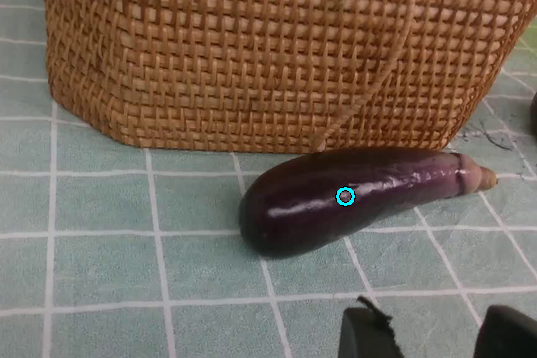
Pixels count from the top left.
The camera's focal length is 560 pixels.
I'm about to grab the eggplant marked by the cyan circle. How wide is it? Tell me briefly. 3.9 cm or so.
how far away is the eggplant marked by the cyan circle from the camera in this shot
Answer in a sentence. I'd estimate 25.9 cm.
